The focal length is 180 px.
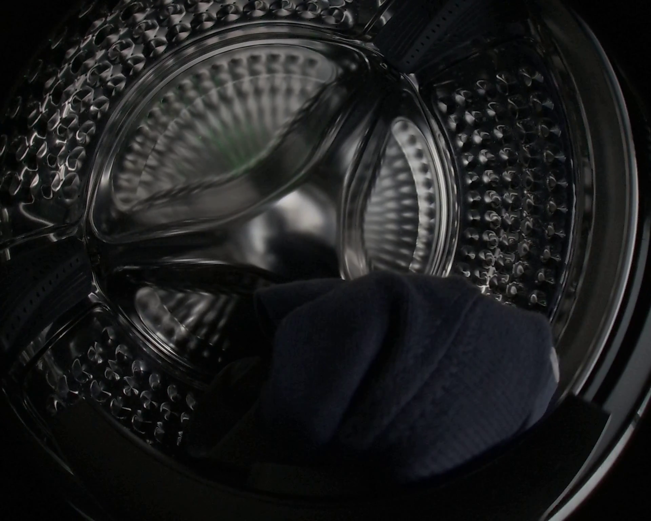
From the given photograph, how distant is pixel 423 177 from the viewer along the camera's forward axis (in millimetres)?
201
